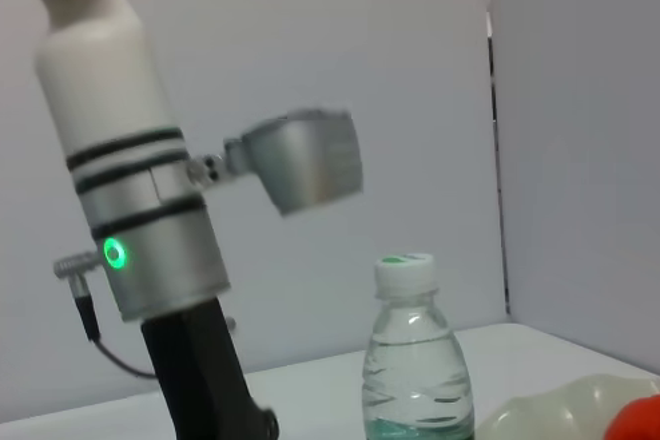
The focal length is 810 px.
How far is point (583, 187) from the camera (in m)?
0.782
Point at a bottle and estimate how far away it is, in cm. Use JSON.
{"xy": [416, 392], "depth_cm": 42.3}
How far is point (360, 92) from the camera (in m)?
0.859
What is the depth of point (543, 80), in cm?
80.9
